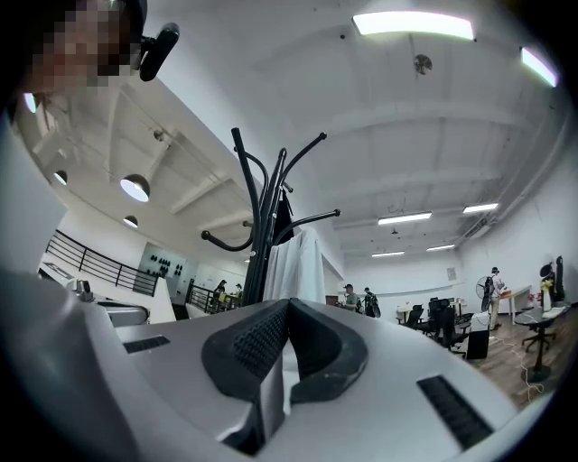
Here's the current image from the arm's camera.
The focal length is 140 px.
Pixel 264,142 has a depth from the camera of 1.3 meters.
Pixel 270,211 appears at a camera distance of 0.3 meters.
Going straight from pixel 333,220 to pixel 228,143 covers 3.7 meters.
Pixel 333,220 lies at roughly 4.0 meters from the camera.
